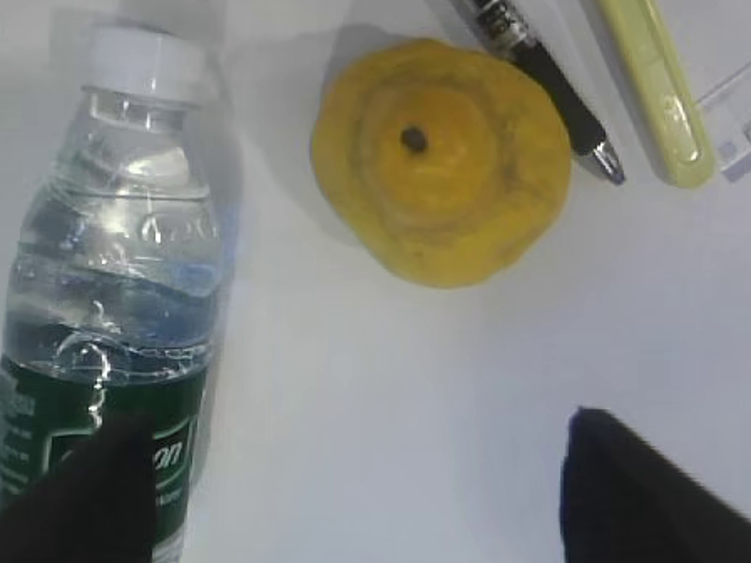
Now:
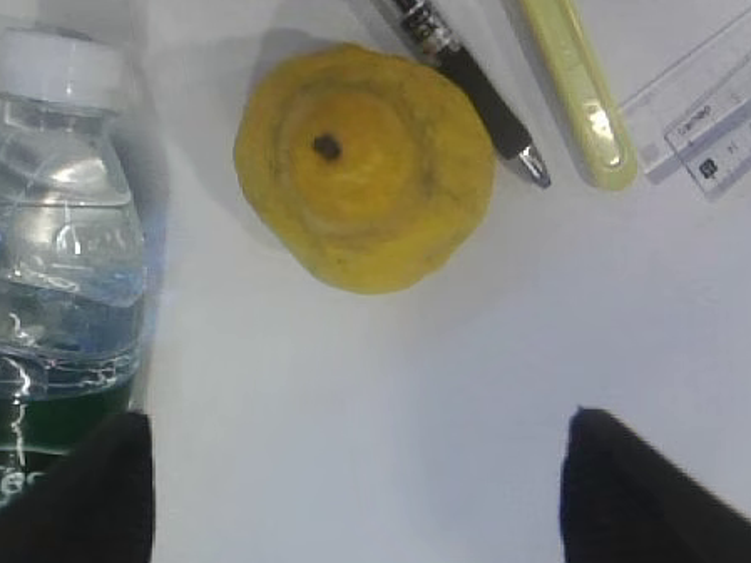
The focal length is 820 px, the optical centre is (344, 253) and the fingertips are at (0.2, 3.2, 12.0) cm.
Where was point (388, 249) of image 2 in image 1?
[466, 244]
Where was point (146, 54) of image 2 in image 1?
[223, 49]
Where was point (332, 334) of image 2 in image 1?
[401, 329]
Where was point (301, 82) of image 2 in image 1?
[381, 77]
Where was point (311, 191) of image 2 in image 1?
[395, 184]
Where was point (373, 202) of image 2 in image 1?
[456, 196]
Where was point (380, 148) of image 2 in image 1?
[465, 142]
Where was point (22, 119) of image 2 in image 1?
[107, 112]
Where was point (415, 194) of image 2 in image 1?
[496, 188]
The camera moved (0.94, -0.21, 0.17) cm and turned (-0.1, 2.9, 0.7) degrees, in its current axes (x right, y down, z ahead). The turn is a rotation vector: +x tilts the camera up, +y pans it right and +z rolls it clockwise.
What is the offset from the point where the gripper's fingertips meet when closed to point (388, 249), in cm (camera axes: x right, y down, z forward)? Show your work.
In image 1: (466, 244)
Lens distortion: small
Without the rotation = (466, 244) rotated by (0.1, -2.9, -0.7) degrees = (424, 241)
Shift in x = 424 - 388 = 36 px
Pixels from centre = 424 - 344 = 80 px
Depth = (focal length × move right - pixels from centre × move ahead) / shift = (820 × 0.94 - 80 × 0.17) / 36 = (770.8 - 13.6) / 36 = 757.2 / 36 = 21.0 cm
Right of the camera = (x - centre x) × depth / focal length = (388 - 344) × 21.0 / 820 = 1.1 cm
Down from the camera = (y - centre y) × depth / focal length = (249 - 253) × 21.0 / 820 = -0.1 cm
From the fingertips = (right, down, depth) - fingertips = (1.1, -0.1, 21.0) - (0.2, 3.2, 12.0) = (0.9, -3.3, 9.0) cm
Between the fingers? no
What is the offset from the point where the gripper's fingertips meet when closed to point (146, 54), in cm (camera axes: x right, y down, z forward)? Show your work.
In image 1: (223, 49)
Lens distortion: small
Without the rotation = (223, 49) rotated by (0.1, -2.9, -0.7) degrees = (178, 47)
Shift in x = 178 - 146 = 32 px
Pixels from centre = 178 - 344 = -166 px
Depth = (focal length × move right - pixels from centre × move ahead) / shift = (820 × 0.94 - (-166) × 0.17) / 32 = (770.8 - (-28.22)) / 32 = 799.02 / 32 = 25.0 cm
Right of the camera = (x - centre x) × depth / focal length = (146 - 344) × 25.0 / 820 = -6.0 cm
Down from the camera = (y - centre y) × depth / focal length = (54 - 253) × 25.0 / 820 = -6.1 cm
From the fingertips = (right, down, depth) - fingertips = (-6.0, -6.1, 25.0) - (0.2, 3.2, 12.0) = (-6.2, -9.3, 13.0) cm
Between the fingers? no
